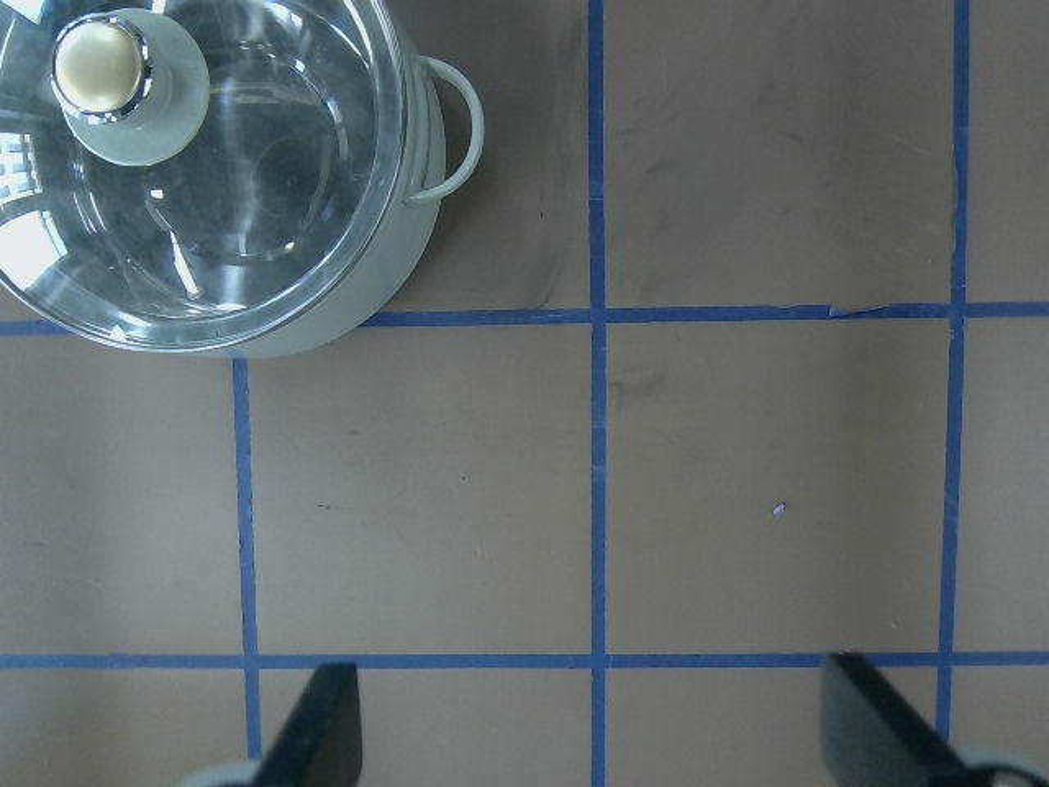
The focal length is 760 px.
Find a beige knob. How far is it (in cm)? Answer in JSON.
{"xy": [100, 66], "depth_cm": 31.0}
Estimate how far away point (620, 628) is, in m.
0.52
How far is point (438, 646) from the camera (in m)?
0.53
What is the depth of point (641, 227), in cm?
49.8
